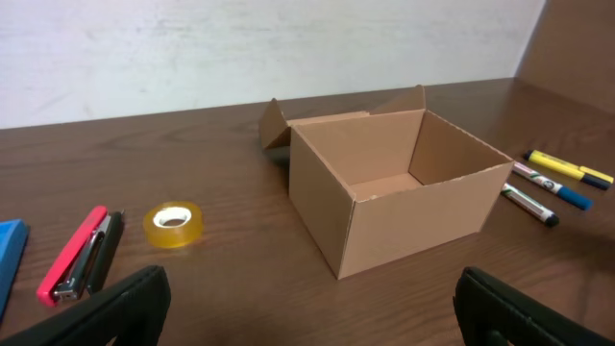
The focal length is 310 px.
Question: Gripper needs to line up with the yellow tape roll. Right or left?
A. right
B. left
Answer: B

Question: Which direction in the image should the blue block seen at (13, 229) move to be in line with the gripper? Select right or left.
A. right
B. left
Answer: A

